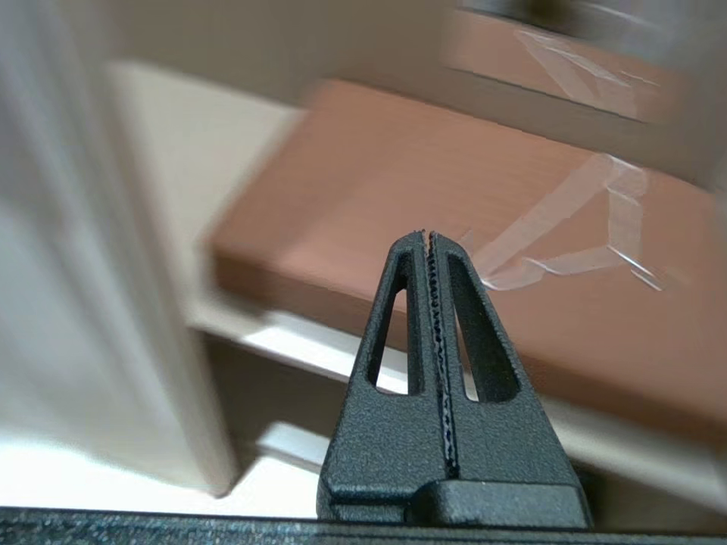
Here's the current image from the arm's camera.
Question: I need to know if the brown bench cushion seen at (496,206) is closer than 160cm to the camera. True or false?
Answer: True.

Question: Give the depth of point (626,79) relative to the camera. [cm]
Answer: 77

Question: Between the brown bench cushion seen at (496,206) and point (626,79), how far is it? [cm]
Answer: 33

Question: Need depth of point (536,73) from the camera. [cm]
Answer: 78

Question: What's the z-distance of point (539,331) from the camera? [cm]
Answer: 56

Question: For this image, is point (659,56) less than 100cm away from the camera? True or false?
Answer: True.

